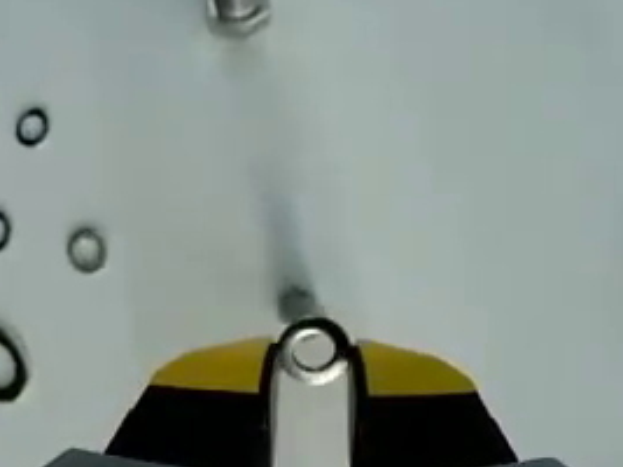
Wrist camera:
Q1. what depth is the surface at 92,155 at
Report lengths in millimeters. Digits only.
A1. 198

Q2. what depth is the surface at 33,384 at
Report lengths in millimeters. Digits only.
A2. 188

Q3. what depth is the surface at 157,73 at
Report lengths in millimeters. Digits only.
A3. 203

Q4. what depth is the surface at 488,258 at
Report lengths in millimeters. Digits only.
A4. 211

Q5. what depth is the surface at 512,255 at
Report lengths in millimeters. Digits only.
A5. 212

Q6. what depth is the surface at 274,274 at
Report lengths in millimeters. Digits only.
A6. 202

